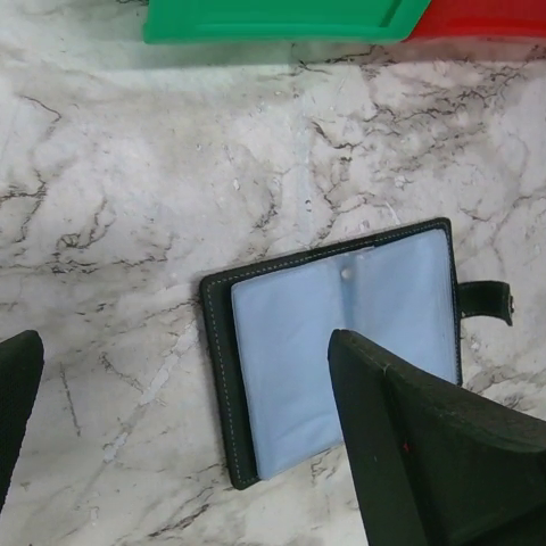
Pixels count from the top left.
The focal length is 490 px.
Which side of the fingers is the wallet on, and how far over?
8.9 centimetres right

